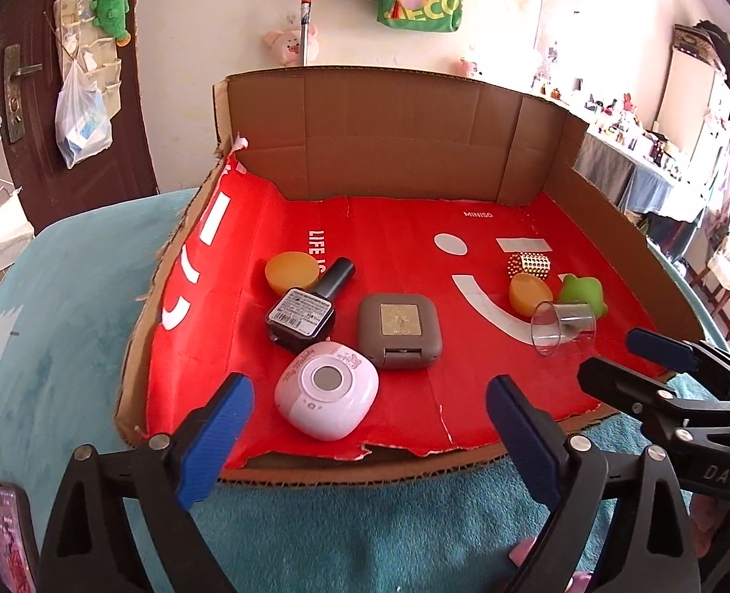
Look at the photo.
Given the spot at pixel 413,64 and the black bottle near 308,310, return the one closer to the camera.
the black bottle near 308,310
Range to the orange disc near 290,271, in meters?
0.205 meters
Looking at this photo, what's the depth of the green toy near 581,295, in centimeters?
18.9 centimeters
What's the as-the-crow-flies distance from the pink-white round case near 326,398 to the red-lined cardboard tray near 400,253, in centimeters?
14.9 centimeters
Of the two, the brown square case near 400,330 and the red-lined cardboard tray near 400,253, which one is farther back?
the red-lined cardboard tray
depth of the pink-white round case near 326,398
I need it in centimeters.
13.8 centimeters
